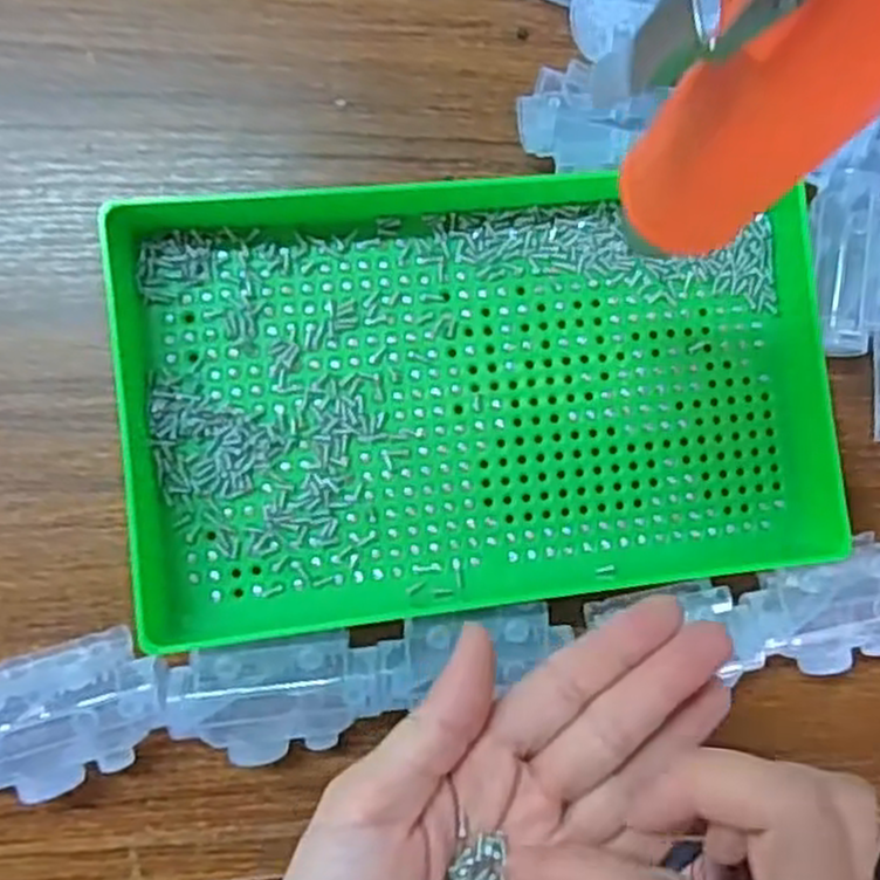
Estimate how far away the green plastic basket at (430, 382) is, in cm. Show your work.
Endpoints: (118, 429), (828, 367)
True size ≈ 26.0 cm
Size in pixels = √((828 − 118)² + (429 − 367)²) = 713 px
Focal length ≈ 930 px
Distance from the camera = focal length × true size / size in pixels = 930 × 26.0 / 713 = 33.9 cm
